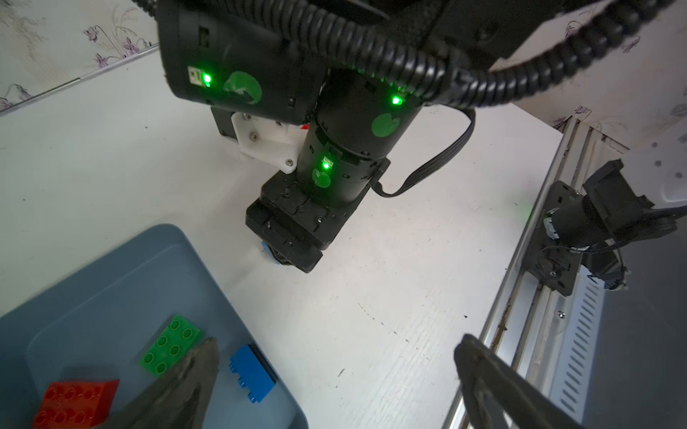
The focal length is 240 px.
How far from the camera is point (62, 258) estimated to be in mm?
284

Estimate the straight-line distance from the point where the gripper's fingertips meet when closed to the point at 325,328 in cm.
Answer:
21.1

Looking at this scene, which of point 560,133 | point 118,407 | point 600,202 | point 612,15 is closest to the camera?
point 612,15

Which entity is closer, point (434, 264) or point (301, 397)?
point (301, 397)

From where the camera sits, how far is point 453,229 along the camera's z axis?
0.374 m

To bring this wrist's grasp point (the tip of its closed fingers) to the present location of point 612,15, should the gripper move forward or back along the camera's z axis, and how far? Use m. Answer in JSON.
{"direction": "back", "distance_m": 0.033}

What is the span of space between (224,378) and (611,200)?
0.505 m

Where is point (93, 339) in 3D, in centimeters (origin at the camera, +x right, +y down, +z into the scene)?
(-26.2, 12.8, 25.5)

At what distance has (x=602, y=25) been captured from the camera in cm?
6.3

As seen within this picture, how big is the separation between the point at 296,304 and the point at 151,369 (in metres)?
0.148

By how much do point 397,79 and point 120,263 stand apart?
34.5 centimetres

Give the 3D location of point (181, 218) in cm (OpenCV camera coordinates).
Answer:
(-21.3, 0.9, 32.4)

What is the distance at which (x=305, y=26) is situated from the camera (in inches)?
2.78

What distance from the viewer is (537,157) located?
0.471m

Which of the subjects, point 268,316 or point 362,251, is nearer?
point 268,316

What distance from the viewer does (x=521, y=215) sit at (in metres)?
0.405

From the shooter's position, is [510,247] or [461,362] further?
[510,247]

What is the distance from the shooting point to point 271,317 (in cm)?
28.6

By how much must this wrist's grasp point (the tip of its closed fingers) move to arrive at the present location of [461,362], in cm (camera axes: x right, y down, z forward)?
(4.7, 0.4, -0.3)

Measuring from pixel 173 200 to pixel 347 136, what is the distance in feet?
1.018

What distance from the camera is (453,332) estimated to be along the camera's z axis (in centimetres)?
30.8

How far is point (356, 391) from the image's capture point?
0.266m

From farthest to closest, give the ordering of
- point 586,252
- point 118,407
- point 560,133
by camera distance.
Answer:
point 560,133, point 586,252, point 118,407

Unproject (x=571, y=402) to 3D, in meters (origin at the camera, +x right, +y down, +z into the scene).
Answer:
(0.281, 0.217, 0.290)

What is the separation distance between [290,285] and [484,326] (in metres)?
0.259

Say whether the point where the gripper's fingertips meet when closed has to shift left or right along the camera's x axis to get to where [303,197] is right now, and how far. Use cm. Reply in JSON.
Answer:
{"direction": "left", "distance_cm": 2.8}

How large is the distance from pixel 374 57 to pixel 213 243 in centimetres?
31.1
